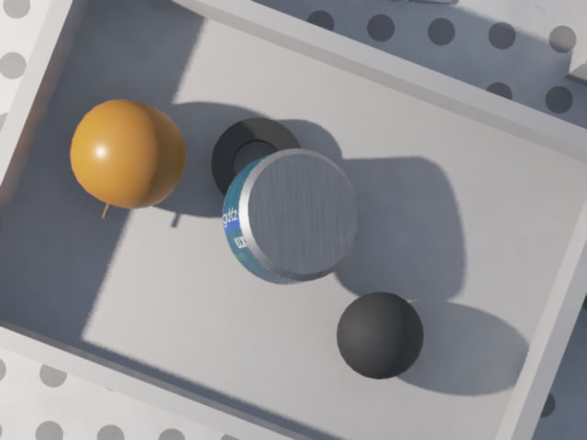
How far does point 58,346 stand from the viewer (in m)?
1.294

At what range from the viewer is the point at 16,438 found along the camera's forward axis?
4.398 feet

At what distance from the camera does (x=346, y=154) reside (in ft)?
4.415

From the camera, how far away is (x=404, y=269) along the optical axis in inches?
52.89

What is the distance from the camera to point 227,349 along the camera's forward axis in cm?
134.1

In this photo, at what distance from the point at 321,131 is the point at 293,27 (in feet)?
0.314

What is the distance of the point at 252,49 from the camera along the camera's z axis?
134.8 centimetres

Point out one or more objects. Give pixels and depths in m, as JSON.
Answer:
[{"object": "can", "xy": [292, 216], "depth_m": 1.280}]

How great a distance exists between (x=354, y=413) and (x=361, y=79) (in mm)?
222

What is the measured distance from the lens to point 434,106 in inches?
53.04

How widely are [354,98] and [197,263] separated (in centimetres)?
15.1

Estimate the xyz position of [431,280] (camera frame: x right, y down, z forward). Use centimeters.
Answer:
(9.2, 4.0, 134.3)

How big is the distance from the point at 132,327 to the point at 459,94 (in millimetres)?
267

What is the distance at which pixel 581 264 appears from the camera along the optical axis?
1.273m

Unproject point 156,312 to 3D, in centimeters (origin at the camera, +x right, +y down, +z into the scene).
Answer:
(-9.1, 6.1, 134.1)
